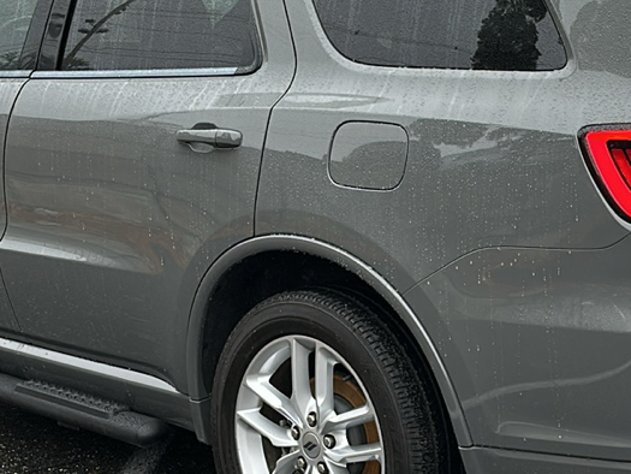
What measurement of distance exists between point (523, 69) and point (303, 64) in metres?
0.66

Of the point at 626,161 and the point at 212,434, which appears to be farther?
the point at 212,434

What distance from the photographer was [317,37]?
3538mm

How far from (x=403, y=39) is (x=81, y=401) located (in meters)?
1.56

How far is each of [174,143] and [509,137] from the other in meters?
1.09

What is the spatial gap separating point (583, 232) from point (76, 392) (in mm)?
1945

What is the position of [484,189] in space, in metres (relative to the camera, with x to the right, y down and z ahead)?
(0.37, -0.10, 3.04)

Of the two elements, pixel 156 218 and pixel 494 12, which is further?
pixel 156 218

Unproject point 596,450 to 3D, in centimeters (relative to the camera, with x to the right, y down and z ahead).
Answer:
(61, 46, 299)

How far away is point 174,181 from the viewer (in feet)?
12.3

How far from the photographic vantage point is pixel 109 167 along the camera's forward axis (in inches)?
155

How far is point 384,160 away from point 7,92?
1588 mm

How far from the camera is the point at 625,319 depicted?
9.39ft

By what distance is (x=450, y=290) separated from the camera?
122 inches

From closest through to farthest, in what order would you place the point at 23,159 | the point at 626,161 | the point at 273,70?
1. the point at 626,161
2. the point at 273,70
3. the point at 23,159

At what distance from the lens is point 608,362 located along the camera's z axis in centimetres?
290

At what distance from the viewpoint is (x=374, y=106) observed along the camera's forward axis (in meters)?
3.30

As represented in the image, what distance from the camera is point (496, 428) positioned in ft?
10.2

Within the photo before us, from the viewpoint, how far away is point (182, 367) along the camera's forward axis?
3865 mm

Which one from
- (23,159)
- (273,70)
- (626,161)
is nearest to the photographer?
(626,161)

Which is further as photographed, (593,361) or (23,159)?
(23,159)

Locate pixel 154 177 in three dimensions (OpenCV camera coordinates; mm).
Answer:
(-426, -159, 3817)

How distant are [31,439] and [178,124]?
67.4 inches
